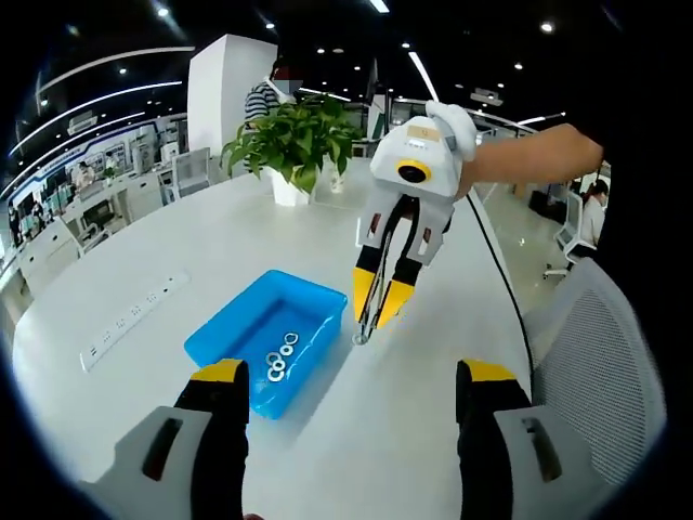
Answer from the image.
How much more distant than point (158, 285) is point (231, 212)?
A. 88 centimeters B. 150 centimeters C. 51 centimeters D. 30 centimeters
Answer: D
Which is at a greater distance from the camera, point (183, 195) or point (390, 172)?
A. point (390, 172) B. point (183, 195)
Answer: B
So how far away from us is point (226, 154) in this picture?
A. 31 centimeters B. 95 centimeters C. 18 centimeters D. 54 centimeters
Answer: D
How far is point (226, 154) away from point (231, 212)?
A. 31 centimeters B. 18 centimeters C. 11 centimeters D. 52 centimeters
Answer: B
